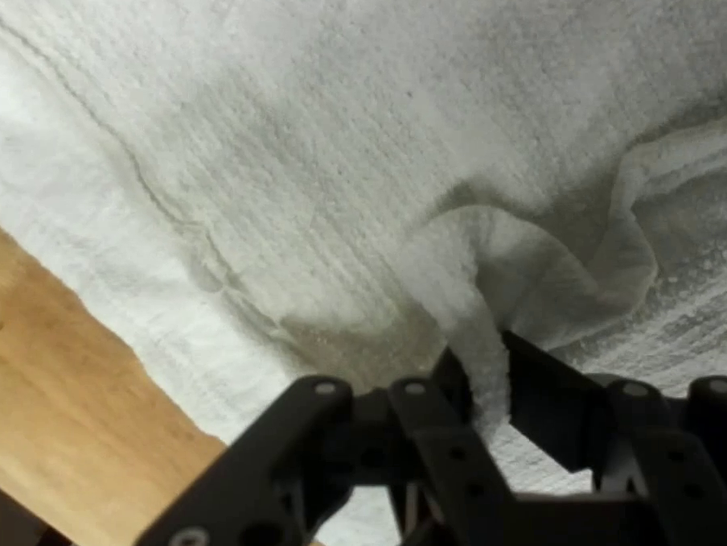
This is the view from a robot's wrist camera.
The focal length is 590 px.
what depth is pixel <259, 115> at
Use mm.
Roughly 181 mm
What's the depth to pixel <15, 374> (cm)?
Roughly 26.5 cm
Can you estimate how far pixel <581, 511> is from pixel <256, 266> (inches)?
Roughly 5.3 in
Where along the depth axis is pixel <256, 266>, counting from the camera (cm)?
Roughly 20.0 cm
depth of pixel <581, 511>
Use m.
Roughly 0.091 m
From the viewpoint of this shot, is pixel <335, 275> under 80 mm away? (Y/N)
N
